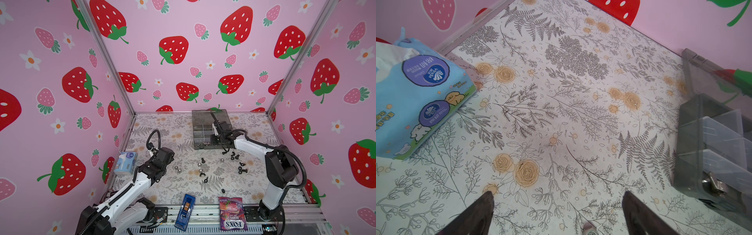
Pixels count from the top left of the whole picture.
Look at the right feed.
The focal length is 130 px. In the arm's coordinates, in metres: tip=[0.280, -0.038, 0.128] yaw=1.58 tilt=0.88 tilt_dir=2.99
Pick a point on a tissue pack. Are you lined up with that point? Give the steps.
Tissue pack: at (416, 91)
Spot straight below the gripper: (542, 190)
Gap right in the picture ≈ -0.166 m
Gap up in the picture ≈ 0.110 m
Picture right, in the arm's axes = (cos(yaw), sin(yaw)) = (cos(1.58), sin(1.58)) = (-0.009, 1.000)
Picture up, in the arm's axes = (-sin(yaw), cos(yaw)) = (-1.000, -0.009)
Move = gap right × picture right + gap up × picture up = -0.166 × (-0.009, 1.000) + 0.110 × (-1.000, -0.009) = (-0.109, -0.167) m
Goal = tip + move = (0.280, -0.038) + (-0.109, -0.167) = (0.171, -0.205) m
Distance to move = √((-0.109)² + (-0.167)²) = 0.199 m
Lined up (within 0.02 m)? 0.199 ≥ 0.02, so no
